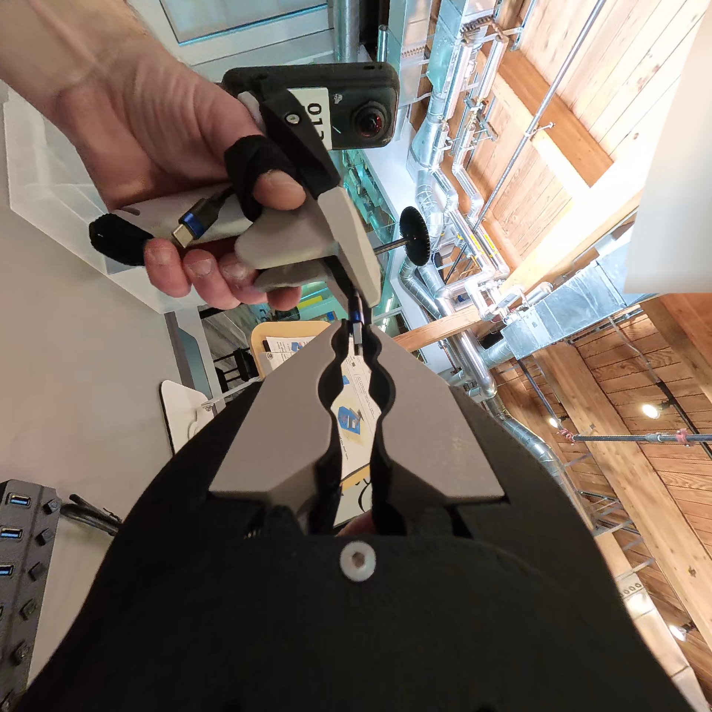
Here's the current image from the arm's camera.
- closer to camera: the black hub seen at (23, 547) or the printed sheet seen at (350, 419)? Tell me briefly.
- Going with the black hub.
- whats closer to the camera the spot at (343, 52) or the spot at (589, 165)
Tell me briefly.
- the spot at (589, 165)
- Could you check which is nearer to the camera, the spot at (349, 644) or the spot at (688, 685)? Answer in a sentence.
- That would be the spot at (349, 644).
- What depth does the camera see the spot at (698, 655) at? Tell me briefly.
- Roughly 10.2 ft.
- Estimate the real-world distance between the black hub seen at (23, 547) and the printed sheet seen at (350, 419). Tell me briefly.
- Somewhere around 1.5 ft.
- What's the distance from my viewpoint to the spot at (518, 251)? Tell me briefly.
- Estimated at 11.0 ft.
